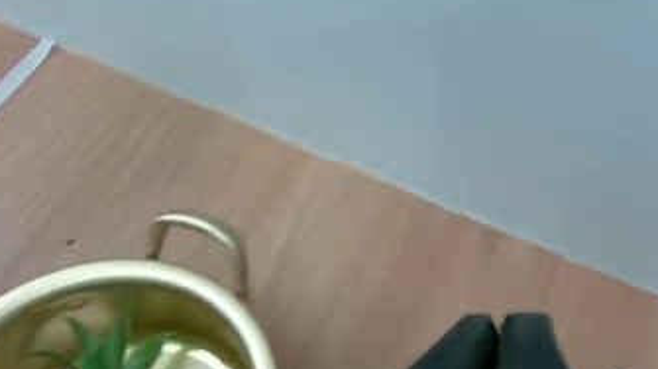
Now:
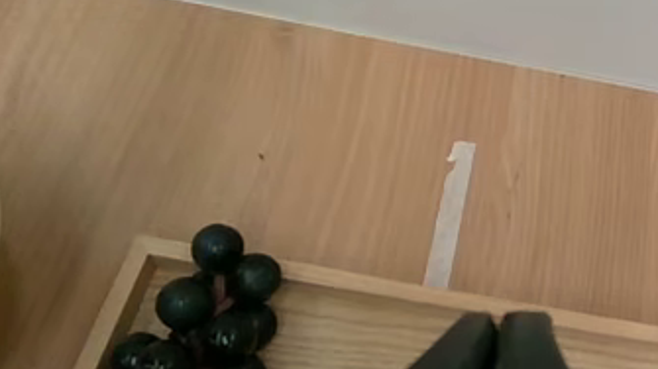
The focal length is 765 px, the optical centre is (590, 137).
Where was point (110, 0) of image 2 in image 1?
[363, 186]
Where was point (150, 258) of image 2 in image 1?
out of view
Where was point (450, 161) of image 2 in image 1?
out of view
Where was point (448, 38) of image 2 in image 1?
[625, 272]
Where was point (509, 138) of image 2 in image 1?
out of view
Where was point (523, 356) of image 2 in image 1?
on the gripper
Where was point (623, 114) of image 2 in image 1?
out of view
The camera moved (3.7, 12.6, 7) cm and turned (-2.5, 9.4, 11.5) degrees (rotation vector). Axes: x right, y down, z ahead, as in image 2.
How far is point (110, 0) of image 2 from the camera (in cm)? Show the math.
Match in image 1: (363, 186)
Lens distortion: small
With the camera's turn undone = (363, 186) rotated by (2.5, -9.4, -11.5) degrees = (232, 215)
Disparity in y = 215 - 0 = 215 px
Pixels from centre = 215 - 137 = 78 px
Depth = (focal length * move down - pixels from centre * move ahead) / disparity = (765 * 12.6 - 78 * 7) / 215 = (9639 - 546) / 215 = 9093 / 215 = 42.3 cm
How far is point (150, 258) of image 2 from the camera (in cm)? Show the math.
Match in image 1: out of view, so can't triangulate
Depth by eye ≈ 33.0 cm
